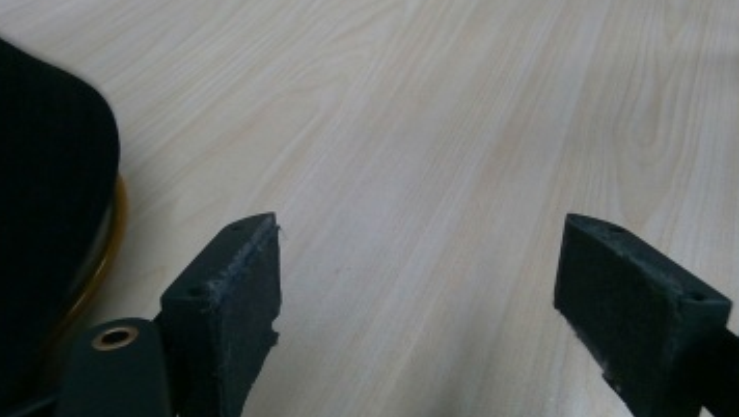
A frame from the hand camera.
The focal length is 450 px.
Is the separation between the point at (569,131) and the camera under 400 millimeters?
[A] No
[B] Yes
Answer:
[B] Yes
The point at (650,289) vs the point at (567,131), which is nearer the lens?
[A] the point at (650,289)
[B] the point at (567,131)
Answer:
[A] the point at (650,289)
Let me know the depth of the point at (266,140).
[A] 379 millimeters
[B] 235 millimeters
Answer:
[B] 235 millimeters
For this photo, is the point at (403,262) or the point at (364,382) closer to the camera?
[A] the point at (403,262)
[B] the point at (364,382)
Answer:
[B] the point at (364,382)
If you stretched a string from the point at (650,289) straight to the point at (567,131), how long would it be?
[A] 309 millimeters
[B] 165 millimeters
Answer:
[B] 165 millimeters
